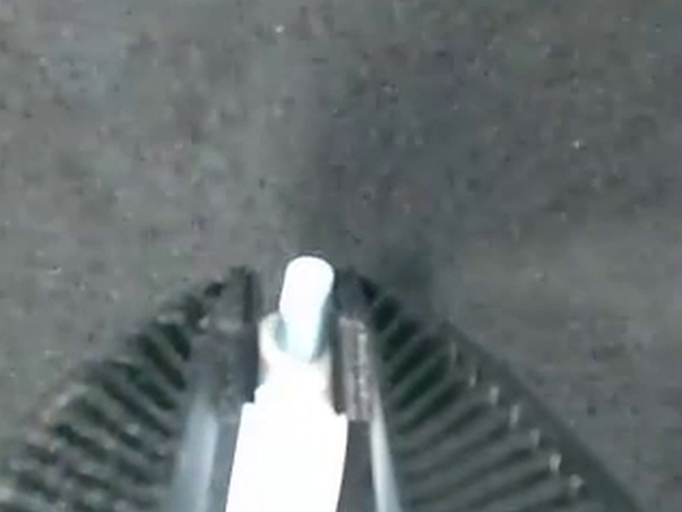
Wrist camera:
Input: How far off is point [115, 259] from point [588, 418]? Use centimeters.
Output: 7 cm
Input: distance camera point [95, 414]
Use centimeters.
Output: 10 cm
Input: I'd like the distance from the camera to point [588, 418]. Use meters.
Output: 0.14 m
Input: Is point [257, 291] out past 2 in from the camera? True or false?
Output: True
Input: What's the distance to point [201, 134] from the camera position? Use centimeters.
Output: 13 cm
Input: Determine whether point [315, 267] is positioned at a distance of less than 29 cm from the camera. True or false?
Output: True
